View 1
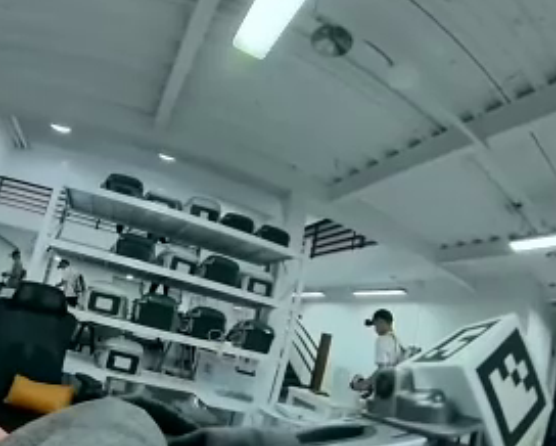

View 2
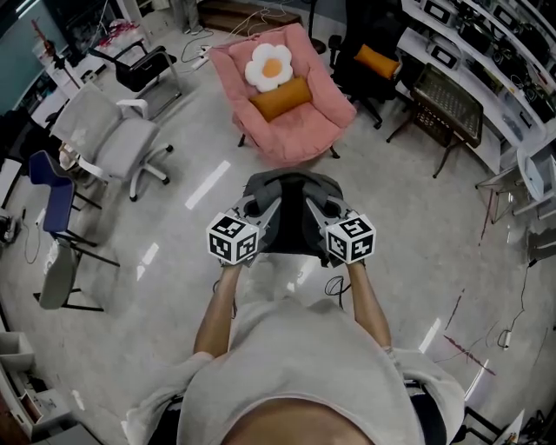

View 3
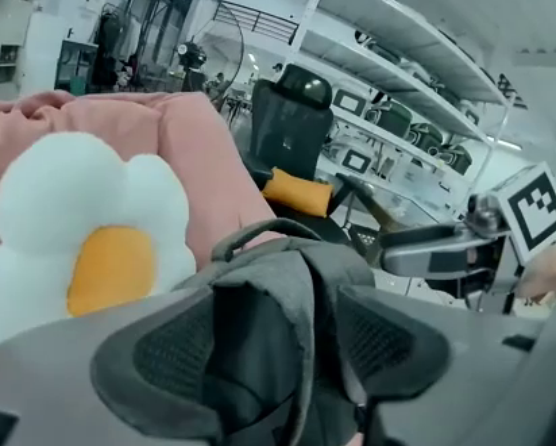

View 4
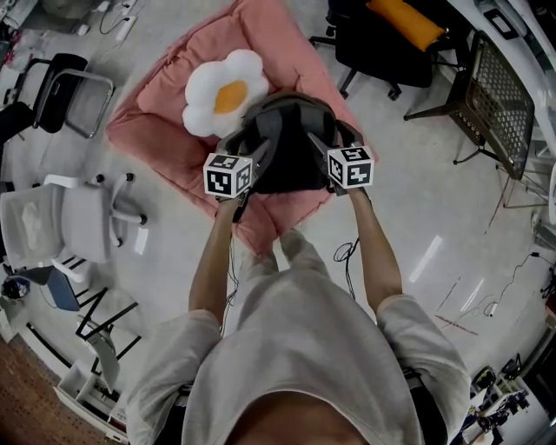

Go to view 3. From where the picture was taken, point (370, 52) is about 0.94 metres away.
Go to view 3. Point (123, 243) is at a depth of 0.22 metres.
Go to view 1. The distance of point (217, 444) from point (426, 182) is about 3.56 metres.
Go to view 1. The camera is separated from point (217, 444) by 0.15 metres.
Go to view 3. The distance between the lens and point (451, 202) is 1.65 metres.
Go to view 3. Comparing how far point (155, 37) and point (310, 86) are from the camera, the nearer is point (310, 86).
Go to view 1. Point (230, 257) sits 2.99 metres from the camera.
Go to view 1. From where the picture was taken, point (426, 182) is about 3.31 metres away.
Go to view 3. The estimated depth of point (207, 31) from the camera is 5.02 metres.
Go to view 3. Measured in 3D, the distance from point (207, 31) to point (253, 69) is 2.26 metres.
